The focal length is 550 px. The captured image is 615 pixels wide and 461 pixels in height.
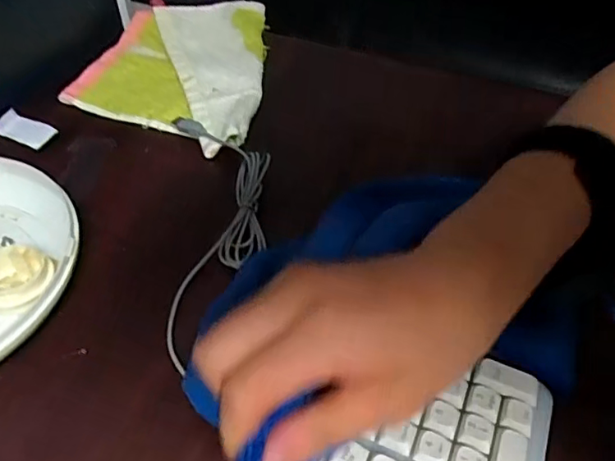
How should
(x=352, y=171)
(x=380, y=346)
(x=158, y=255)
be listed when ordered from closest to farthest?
(x=380, y=346), (x=158, y=255), (x=352, y=171)

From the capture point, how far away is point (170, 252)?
1.304ft

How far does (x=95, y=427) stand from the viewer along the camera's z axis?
31.5 centimetres

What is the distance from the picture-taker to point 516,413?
296 millimetres

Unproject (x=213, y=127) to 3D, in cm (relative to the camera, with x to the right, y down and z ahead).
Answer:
(-8.1, -8.9, 48.0)

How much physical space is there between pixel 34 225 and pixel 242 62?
0.838 ft

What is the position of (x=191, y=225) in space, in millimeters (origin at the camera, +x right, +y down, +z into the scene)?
(-86, -4, 412)

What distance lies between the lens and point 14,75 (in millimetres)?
610

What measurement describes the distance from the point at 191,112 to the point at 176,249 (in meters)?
0.162

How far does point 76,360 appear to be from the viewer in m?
0.341

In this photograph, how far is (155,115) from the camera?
0.507 meters

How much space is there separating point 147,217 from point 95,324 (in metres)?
0.092

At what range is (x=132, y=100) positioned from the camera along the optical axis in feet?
1.727

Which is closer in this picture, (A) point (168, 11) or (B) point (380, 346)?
(B) point (380, 346)

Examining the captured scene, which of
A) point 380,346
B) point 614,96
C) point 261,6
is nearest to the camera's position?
point 380,346

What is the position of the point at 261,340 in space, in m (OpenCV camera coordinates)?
(-0.016, 0.039, 0.196)

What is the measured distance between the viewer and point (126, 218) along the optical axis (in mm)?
417

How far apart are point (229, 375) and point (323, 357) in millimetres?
34

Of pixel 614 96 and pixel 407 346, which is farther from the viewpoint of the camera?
pixel 614 96

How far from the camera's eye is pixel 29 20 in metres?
0.584

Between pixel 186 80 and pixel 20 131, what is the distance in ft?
0.513

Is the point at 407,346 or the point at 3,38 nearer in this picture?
the point at 407,346

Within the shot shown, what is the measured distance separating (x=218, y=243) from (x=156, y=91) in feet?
0.690
